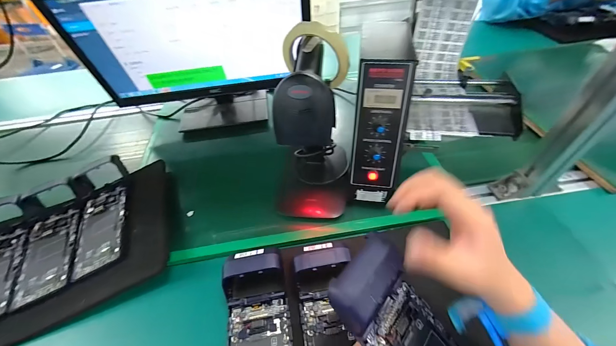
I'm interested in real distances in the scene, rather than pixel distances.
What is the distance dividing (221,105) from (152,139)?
17.9 centimetres

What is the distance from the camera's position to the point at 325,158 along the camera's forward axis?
0.484 m

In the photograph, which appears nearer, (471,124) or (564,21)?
(471,124)

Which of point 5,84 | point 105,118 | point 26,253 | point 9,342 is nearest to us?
point 9,342

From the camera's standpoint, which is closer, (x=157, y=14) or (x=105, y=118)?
(x=157, y=14)

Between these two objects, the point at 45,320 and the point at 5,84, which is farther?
the point at 5,84

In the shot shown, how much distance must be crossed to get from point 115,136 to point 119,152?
45mm

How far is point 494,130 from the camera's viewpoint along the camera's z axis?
0.360 m

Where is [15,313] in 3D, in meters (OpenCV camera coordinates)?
(-0.402, 0.193, 0.356)

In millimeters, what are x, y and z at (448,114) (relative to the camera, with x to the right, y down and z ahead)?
(201, -83, 371)

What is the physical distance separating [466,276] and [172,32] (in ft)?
1.853

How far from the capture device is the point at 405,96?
1.114 ft

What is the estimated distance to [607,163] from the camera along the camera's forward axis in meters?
0.501

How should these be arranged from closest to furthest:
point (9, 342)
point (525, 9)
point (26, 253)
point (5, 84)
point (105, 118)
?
point (9, 342) → point (26, 253) → point (105, 118) → point (525, 9) → point (5, 84)

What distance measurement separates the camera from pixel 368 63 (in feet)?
1.101

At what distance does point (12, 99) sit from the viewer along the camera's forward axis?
1306mm

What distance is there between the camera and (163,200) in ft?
1.481

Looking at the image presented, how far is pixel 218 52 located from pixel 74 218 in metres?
0.398

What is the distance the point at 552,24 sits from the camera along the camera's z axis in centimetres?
90.7

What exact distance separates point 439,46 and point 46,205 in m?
0.753

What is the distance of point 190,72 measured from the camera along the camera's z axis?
546mm

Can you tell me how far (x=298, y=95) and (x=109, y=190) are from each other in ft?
1.361

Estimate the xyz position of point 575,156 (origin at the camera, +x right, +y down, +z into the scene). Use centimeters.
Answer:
(38.6, -2.4, 37.4)
